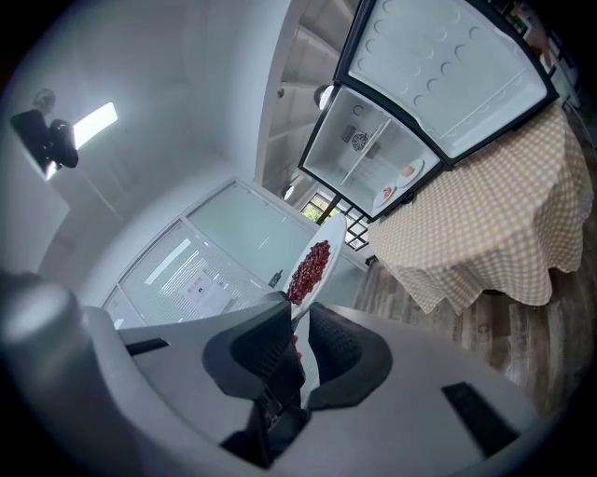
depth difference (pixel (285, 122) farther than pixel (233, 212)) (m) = 1.64
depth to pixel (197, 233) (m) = 1.41
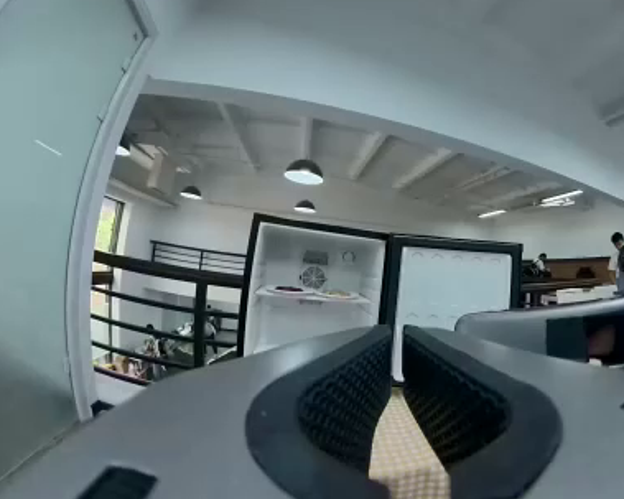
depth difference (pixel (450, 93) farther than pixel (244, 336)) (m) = 0.85
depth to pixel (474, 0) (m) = 1.21
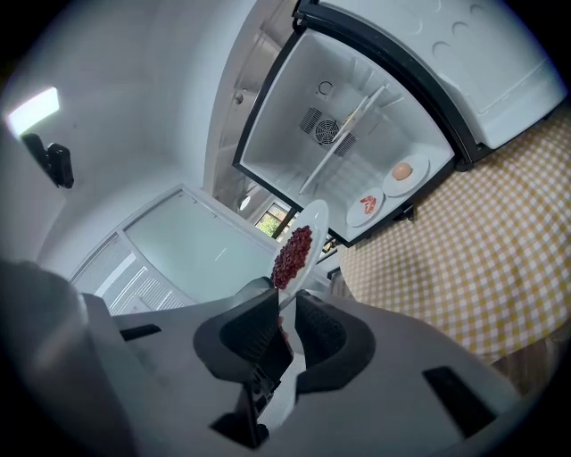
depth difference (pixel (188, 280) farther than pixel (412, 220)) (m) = 0.73
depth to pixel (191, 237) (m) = 1.24
